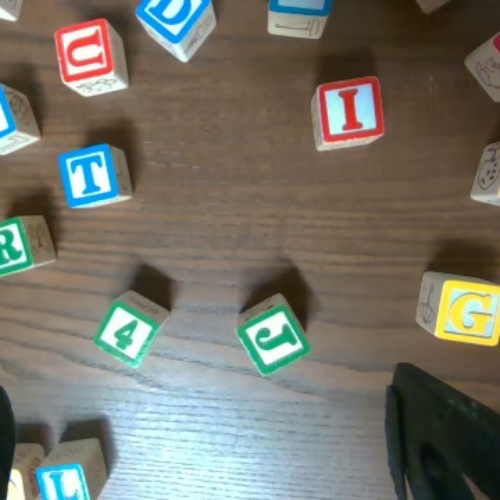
- If the yellow cube at (461, 304) were slid to the red-lettered cube at (347, 102), which way would it move in the image, down or up?
= up
- Right or left — which way should the gripper go to back away from the red-lettered cube at (347, 102)?
= left
- In this wrist camera shot, should the yellow cube at (461, 304) be moved to the right or to the left to line up with the gripper?
= left
